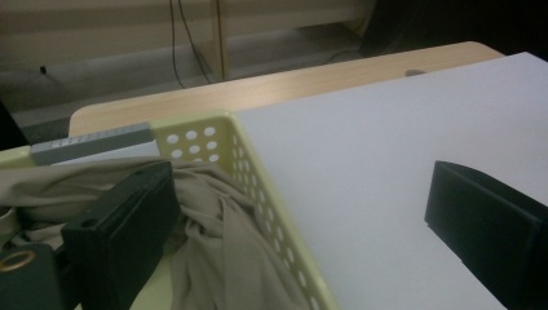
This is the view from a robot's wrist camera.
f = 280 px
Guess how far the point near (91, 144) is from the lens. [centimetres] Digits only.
20.3
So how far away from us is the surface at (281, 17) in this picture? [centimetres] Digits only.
149.3
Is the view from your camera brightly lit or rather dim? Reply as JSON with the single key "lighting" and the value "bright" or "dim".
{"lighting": "dim"}
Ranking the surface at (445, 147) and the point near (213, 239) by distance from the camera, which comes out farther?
surface at (445, 147)
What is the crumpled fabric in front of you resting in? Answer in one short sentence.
The crumpled fabric is in a pale yellow-green plastic basket with round holes.
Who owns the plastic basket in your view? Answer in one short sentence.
I can't tell who owns the basket from this photo.
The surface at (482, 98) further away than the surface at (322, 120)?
yes
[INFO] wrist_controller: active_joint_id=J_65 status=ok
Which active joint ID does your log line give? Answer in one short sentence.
The active joint ID in the log line is J_65.
